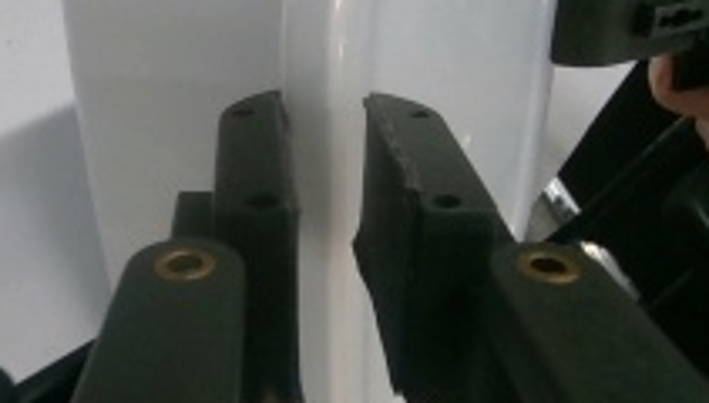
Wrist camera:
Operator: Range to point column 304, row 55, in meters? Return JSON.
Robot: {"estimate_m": 0.111}
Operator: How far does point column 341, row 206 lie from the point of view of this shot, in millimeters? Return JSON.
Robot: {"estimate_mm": 121}
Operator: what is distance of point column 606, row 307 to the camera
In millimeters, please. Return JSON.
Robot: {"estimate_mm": 70}
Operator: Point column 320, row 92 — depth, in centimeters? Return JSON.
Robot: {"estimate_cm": 11.2}
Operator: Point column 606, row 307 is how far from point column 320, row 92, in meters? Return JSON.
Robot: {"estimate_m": 0.057}
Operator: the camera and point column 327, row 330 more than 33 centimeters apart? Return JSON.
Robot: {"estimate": false}
